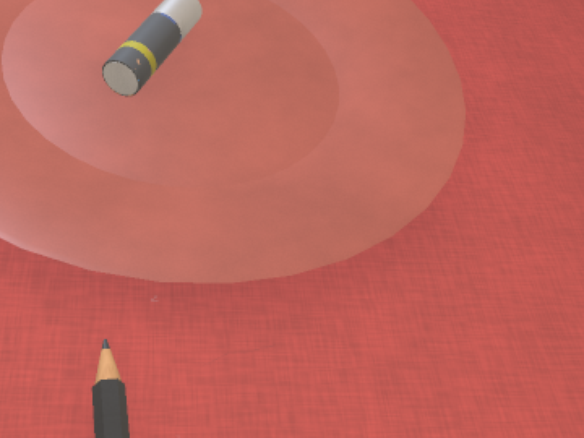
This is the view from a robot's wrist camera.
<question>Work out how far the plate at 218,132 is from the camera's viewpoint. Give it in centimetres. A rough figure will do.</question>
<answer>32 cm</answer>
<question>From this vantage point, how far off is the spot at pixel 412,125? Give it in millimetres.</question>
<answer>340 mm</answer>
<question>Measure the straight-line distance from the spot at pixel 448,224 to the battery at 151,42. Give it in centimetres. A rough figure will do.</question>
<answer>15 cm</answer>
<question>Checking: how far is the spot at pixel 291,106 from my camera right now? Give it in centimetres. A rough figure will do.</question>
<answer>34 cm</answer>
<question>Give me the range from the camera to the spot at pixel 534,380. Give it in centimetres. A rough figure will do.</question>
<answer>28 cm</answer>
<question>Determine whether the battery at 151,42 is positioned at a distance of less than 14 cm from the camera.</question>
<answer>no</answer>
